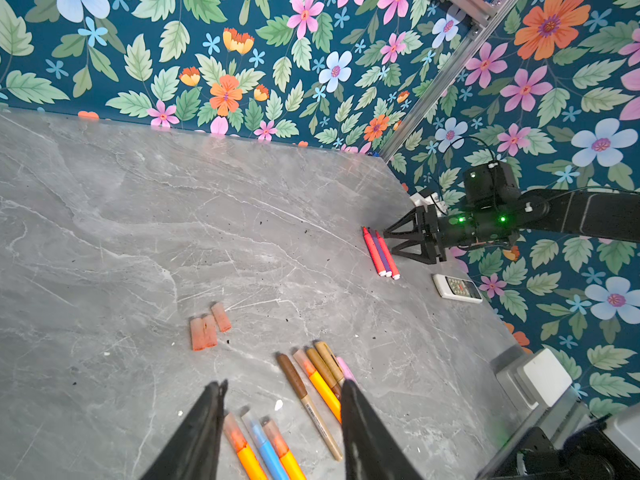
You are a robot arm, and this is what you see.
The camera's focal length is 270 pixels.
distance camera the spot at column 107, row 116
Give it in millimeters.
The depth is 461 millimeters.

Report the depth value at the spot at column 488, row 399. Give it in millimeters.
545 millimeters from the camera.

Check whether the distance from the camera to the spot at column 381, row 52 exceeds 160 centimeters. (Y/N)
N

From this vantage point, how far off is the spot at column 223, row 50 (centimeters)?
Close to 48.8 centimeters.

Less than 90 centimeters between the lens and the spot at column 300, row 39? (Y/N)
Y

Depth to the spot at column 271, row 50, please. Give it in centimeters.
Roughly 53.4 centimeters from the viewpoint.

